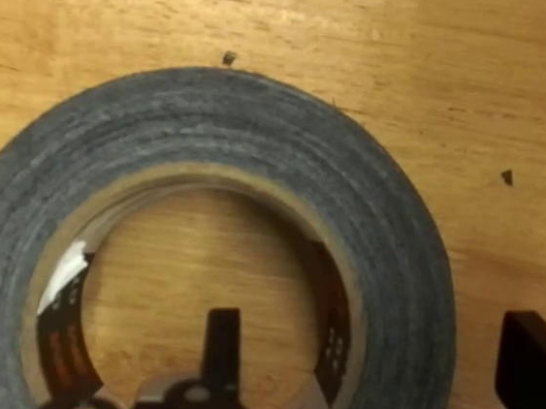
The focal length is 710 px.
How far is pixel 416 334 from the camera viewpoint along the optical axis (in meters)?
0.175

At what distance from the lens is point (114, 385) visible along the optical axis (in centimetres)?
21.6

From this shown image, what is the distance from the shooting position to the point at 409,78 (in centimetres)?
22.3

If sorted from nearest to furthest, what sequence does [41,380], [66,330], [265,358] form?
[41,380]
[66,330]
[265,358]

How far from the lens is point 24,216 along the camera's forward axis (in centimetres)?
17.0

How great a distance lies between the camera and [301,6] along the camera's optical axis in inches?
8.74

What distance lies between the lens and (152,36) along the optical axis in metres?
0.220

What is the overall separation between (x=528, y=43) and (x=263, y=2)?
0.082 m

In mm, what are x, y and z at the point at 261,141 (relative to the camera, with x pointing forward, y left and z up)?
(173, 3, 15)

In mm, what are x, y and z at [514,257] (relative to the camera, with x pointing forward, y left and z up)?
(222, -74, -17)

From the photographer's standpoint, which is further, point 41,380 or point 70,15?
point 70,15

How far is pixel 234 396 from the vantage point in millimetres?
121

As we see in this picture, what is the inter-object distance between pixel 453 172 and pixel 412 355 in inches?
2.77

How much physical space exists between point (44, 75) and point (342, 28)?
92 millimetres

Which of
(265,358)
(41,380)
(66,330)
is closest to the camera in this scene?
(41,380)

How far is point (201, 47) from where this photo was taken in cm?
22.0

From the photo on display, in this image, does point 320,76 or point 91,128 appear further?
point 320,76

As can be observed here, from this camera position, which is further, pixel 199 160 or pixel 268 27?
pixel 268 27

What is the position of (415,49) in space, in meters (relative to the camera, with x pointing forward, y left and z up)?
(0.223, -0.043, 0.047)

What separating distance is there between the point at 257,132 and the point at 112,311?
0.082 metres

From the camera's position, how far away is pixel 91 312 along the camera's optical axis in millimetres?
217

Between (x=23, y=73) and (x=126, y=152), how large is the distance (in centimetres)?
6.8

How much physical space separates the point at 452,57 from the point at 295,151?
0.077 metres
